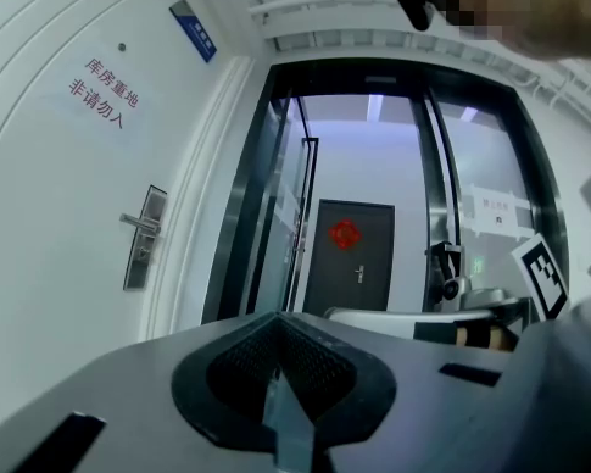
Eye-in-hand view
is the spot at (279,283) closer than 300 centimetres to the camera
yes
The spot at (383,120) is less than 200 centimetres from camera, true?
no
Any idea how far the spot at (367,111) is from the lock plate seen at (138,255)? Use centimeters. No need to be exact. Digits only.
489
